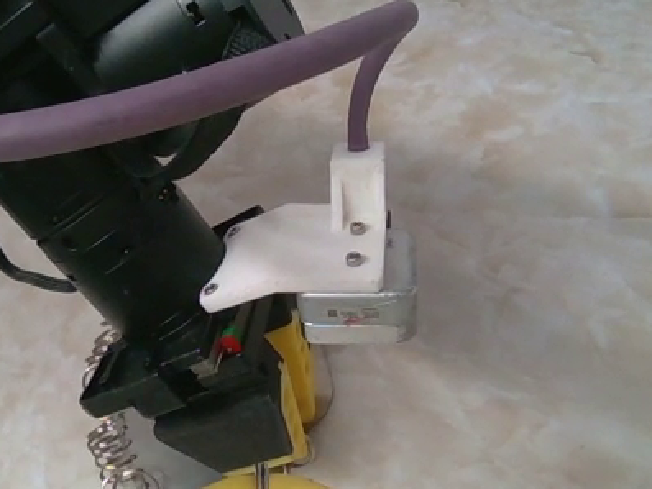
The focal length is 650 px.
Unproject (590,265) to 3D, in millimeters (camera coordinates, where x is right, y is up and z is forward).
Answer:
(140, -11, 358)

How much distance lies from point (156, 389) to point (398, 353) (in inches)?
5.94

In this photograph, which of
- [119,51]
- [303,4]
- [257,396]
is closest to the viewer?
[119,51]

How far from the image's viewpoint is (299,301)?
0.225 metres

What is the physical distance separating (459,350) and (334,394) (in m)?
0.068

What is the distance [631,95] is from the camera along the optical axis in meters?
0.454

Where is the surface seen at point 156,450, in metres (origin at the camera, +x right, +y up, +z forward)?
(-0.089, -0.108, 0.329)

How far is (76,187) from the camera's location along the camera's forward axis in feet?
0.678

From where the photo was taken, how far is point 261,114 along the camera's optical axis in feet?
1.801

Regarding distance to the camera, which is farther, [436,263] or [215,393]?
[436,263]

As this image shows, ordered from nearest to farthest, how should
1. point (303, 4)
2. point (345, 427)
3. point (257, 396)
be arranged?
1. point (257, 396)
2. point (345, 427)
3. point (303, 4)

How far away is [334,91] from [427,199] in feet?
0.552

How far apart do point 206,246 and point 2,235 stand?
0.347m

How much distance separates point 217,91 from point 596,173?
12.97 inches

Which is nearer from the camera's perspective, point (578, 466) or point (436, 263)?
point (578, 466)

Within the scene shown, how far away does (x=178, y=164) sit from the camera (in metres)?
0.208

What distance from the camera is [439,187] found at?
1.412 ft

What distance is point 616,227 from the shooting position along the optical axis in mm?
373

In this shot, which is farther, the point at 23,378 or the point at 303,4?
the point at 303,4

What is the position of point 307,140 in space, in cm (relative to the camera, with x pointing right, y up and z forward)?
(-1.5, 8.0, 50.5)

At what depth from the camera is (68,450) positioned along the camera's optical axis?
341 millimetres

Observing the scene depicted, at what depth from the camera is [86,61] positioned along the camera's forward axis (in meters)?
0.185
